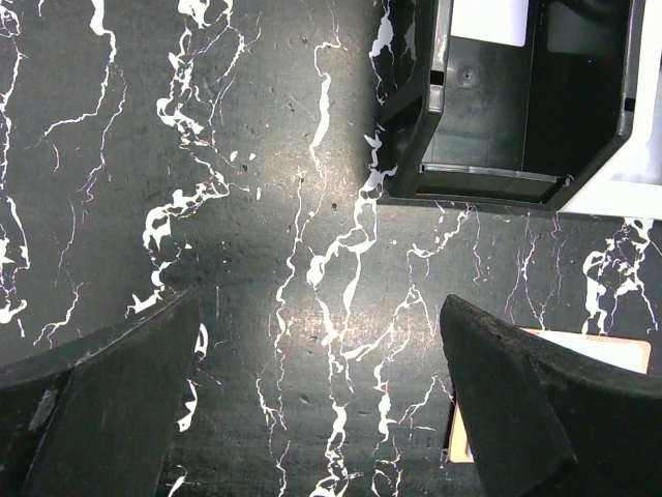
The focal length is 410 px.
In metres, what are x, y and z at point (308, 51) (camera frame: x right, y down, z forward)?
(-0.010, -0.130, 0.263)

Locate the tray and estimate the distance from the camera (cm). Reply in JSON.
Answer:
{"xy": [486, 104], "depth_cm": 28.3}

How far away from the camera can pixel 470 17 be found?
0.273 m

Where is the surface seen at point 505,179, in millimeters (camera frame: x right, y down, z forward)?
(111, -44, 246)

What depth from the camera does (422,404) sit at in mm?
296

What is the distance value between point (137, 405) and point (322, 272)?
183 mm

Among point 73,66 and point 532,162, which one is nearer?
point 73,66

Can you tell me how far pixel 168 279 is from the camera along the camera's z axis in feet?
0.853

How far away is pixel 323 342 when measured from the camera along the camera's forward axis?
280 millimetres

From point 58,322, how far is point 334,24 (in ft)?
0.853

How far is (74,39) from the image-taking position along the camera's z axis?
0.240 meters

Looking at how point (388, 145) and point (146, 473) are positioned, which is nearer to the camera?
point (146, 473)

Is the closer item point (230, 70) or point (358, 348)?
point (230, 70)

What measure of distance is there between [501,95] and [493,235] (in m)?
0.099

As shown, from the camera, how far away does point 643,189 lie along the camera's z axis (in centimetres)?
26.8

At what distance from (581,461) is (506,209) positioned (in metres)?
0.253

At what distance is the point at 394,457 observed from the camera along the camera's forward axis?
296 mm

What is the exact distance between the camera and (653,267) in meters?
0.319
